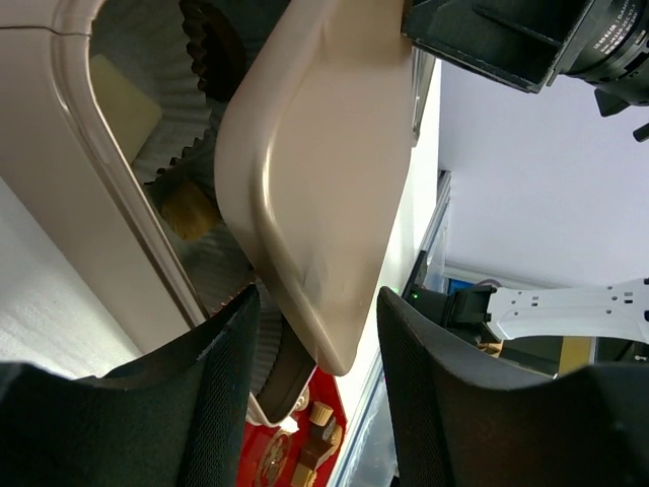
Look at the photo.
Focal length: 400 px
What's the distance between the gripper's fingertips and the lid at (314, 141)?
5.6 centimetres
